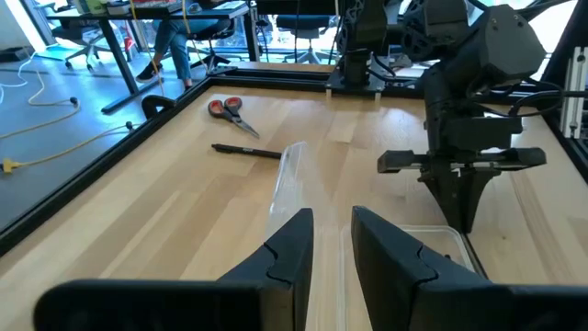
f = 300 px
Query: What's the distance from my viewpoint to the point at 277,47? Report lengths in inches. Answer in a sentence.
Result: The estimated depth of the point at 277,47 from the camera is 133.6 in.
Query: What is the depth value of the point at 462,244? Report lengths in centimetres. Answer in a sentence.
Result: The distance from the camera to the point at 462,244 is 34.8 cm.
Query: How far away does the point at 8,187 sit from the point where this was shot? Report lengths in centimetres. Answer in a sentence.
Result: Looking through the camera, the point at 8,187 is about 217.5 cm away.
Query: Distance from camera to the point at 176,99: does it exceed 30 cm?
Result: yes
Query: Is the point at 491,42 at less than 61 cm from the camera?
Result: yes
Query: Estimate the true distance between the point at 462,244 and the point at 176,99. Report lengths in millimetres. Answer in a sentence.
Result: The distance of the point at 462,244 from the point at 176,99 is about 627 mm.
